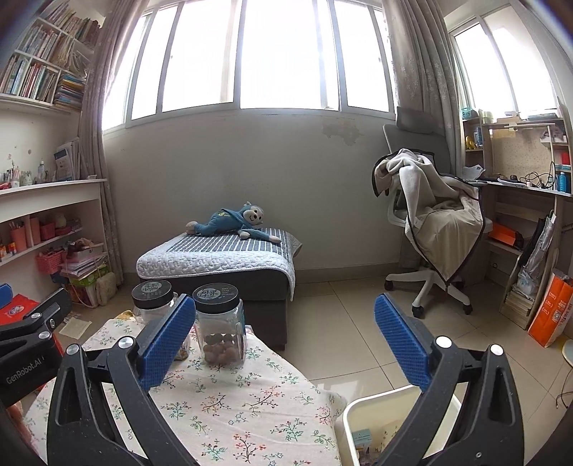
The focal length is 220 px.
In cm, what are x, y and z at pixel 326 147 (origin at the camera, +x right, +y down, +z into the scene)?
(23.0, -50.4, 120.9)

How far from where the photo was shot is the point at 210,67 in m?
1.05

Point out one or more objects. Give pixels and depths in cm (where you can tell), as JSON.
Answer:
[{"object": "draped office chair", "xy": [429, 222], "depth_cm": 78.6}, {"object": "orange bag", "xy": [547, 312]}, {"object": "white bin", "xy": [352, 409], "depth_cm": 28.2}]

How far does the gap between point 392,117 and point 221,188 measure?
1.19 meters

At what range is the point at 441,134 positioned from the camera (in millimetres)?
1115

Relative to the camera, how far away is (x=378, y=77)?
1.15 meters

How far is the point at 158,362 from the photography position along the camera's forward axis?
7.0cm

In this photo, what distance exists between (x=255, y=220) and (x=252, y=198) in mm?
276

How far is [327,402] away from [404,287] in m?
1.10

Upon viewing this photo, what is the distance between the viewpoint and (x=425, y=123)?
1.10m

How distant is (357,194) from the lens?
1.29 meters

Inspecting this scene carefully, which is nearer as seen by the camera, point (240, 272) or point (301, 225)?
point (240, 272)

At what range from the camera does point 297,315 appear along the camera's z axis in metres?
1.01

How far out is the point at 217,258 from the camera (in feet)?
2.27

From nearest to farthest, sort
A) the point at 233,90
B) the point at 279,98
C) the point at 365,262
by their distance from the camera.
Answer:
1. the point at 233,90
2. the point at 279,98
3. the point at 365,262

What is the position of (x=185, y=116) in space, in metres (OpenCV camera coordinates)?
(-0.603, -0.701, 1.079)

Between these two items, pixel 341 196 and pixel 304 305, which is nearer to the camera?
pixel 304 305

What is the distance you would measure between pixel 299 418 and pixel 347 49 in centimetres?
181.4
